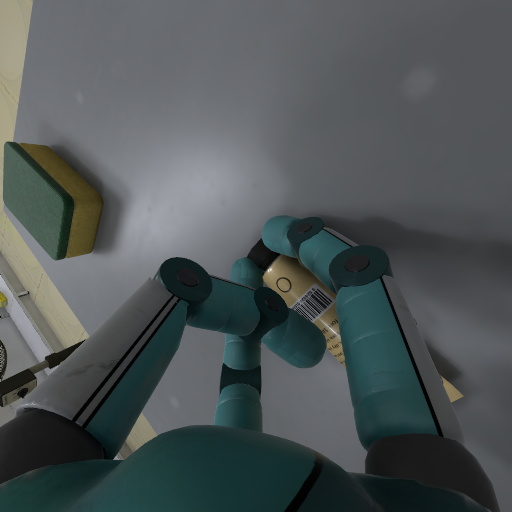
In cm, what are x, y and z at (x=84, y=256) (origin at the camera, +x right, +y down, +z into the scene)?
(-17.0, 0.1, 26.5)

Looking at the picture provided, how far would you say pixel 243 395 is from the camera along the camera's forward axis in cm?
11.2

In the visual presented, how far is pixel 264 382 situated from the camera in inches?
7.37

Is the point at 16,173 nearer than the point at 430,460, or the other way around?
the point at 430,460

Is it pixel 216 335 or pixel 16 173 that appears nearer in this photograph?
pixel 216 335

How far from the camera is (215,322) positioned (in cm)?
9.0

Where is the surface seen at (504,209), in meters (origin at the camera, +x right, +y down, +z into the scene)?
(0.098, -0.018, 0.106)

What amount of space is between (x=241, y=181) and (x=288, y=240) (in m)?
0.06

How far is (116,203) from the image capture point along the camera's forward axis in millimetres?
222

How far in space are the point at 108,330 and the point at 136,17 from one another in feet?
0.68

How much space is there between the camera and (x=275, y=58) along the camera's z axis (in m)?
0.14

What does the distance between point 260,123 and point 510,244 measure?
0.13 m

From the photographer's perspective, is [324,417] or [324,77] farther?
[324,417]

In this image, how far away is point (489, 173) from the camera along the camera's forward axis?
10.6 cm

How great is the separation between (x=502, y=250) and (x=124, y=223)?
0.788 feet

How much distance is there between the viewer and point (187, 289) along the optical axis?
0.08 metres

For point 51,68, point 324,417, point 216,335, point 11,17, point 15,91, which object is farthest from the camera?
point 15,91

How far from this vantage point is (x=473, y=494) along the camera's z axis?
40mm

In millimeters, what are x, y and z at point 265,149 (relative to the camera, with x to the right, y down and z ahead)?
(5, -59, 149)

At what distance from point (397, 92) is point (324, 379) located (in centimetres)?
15.4

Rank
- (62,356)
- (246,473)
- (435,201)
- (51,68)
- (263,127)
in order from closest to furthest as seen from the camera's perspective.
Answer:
(246,473) < (435,201) < (263,127) < (51,68) < (62,356)

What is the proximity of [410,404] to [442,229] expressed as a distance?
9.4cm

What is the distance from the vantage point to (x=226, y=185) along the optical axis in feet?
0.55
